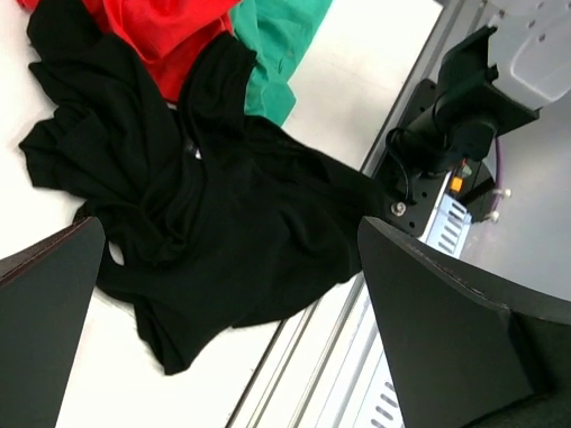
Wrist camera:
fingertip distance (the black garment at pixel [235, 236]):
20.1 centimetres
